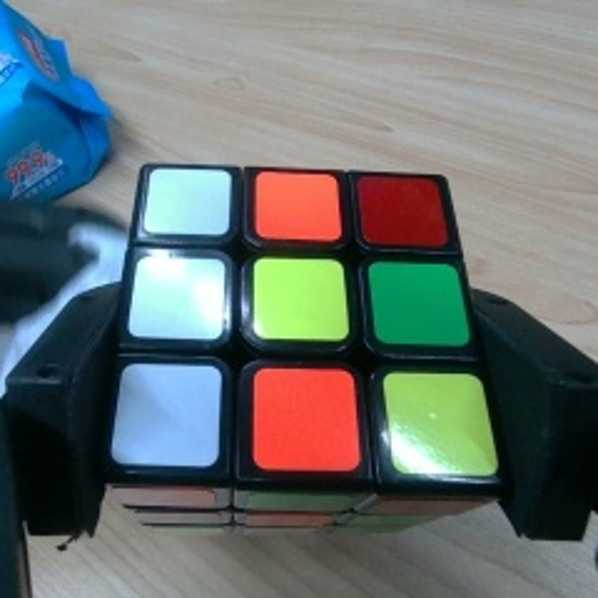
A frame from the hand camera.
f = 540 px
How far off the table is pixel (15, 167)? Measured up from the table, pixel (15, 167) is at 1.1 inches.
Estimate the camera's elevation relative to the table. The camera is 7.0 inches above the table.
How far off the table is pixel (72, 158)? Measured up from the table, pixel (72, 158) is at 0.7 inches.
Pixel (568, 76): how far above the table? Relative to the table, the height of pixel (568, 76) is 0.0 inches.
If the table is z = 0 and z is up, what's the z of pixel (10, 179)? Pixel (10, 179) is 1.0 inches above the table.
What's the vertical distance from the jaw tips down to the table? The fingertips are 3.3 inches off the table.
